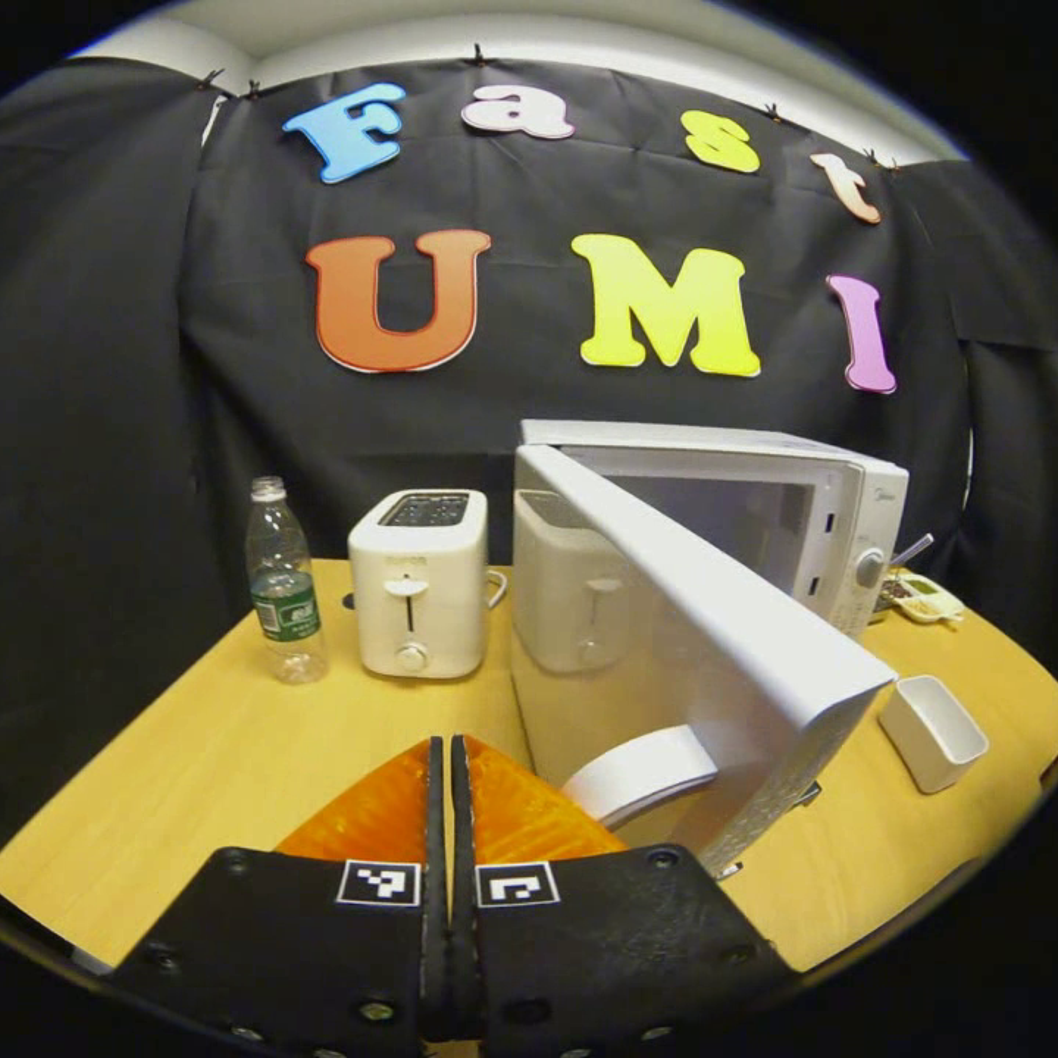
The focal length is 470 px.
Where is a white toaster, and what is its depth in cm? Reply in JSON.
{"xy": [415, 541], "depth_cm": 38.9}
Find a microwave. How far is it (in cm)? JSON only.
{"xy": [657, 700], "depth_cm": 13.1}
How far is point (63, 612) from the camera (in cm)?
50.7
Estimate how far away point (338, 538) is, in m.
0.767
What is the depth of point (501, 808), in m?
0.094
